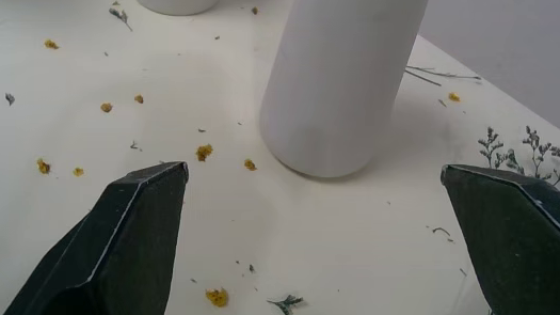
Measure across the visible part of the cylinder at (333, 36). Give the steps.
Actual size ~ 6.4 cm
Opposite edges: (287, 21), (407, 61)
Size in the image = sqrt((407 - 287)**2 + (61 - 21)**2) = 126 px
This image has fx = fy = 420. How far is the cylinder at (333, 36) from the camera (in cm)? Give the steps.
Depth = focal length * actual size / size in the image = 420 * 6.4 / 126 = 21.3 cm
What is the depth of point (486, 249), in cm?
8.6
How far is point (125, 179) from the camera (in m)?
0.081
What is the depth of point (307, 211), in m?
0.244
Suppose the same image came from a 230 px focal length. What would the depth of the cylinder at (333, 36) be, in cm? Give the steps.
Depth = focal length * actual size / size in the image = 230 * 6.4 / 126 = 11.7 cm
